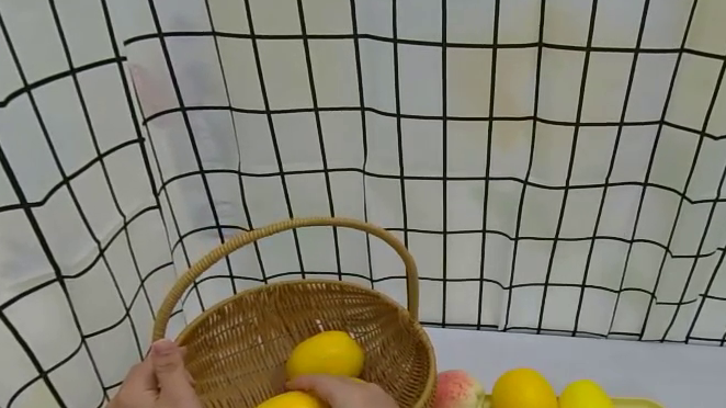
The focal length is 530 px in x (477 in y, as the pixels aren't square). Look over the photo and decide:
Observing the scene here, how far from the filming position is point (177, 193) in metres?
0.700

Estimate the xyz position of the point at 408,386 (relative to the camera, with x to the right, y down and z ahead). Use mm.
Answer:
(51, 237, 604)

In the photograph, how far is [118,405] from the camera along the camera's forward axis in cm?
46.4

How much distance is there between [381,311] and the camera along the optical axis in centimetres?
63.2

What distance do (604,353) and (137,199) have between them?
0.618 m

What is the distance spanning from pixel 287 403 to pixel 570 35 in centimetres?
48.1

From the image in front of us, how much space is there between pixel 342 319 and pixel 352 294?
1.97 inches

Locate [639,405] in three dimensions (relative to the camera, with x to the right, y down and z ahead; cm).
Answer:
(31.6, 25.9, 54.7)

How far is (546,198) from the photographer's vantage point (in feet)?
2.067

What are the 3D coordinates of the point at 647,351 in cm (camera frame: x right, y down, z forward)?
(39.9, 23.0, 67.7)

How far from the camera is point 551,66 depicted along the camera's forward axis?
0.566m

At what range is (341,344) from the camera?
0.617 metres

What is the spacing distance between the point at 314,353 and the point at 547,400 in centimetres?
26.9

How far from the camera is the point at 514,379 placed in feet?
1.843

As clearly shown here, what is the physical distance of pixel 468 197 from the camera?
0.660m

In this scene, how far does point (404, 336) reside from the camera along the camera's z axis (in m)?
0.611
